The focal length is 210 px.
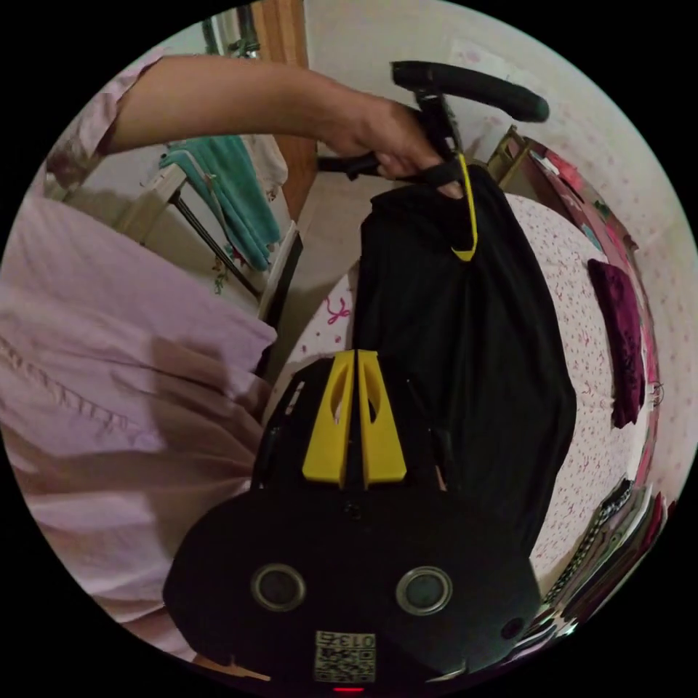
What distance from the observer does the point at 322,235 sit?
1353mm

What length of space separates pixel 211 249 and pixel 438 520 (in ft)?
2.48

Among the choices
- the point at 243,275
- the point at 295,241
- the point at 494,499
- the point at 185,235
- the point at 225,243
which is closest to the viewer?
the point at 494,499

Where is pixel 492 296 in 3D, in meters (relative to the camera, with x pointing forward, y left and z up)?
(0.254, -0.216, 0.086)

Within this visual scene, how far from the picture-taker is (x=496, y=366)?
24.0 cm

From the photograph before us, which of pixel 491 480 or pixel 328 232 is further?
pixel 328 232

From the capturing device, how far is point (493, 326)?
24.8cm

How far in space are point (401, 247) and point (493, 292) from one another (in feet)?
0.50

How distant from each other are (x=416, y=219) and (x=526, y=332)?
0.24 metres

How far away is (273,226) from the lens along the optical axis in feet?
2.32

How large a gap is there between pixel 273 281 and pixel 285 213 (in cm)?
35.5

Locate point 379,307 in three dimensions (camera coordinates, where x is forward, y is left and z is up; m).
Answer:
(0.252, -0.040, 0.059)

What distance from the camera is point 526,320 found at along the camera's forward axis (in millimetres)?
250

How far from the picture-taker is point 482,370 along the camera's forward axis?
24.0 centimetres

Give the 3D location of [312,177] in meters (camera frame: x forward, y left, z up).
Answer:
(1.431, 0.312, 1.590)

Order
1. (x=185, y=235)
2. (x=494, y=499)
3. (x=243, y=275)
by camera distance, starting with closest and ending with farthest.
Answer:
(x=494, y=499) → (x=185, y=235) → (x=243, y=275)

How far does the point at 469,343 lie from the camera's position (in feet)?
0.81

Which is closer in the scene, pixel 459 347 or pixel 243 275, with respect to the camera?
pixel 459 347

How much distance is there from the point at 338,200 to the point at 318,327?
66.90 inches

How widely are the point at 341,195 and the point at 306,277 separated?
86.8 centimetres

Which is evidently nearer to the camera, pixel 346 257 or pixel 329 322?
pixel 329 322

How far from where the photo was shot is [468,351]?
24.5cm

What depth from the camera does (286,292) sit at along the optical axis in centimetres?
120.0
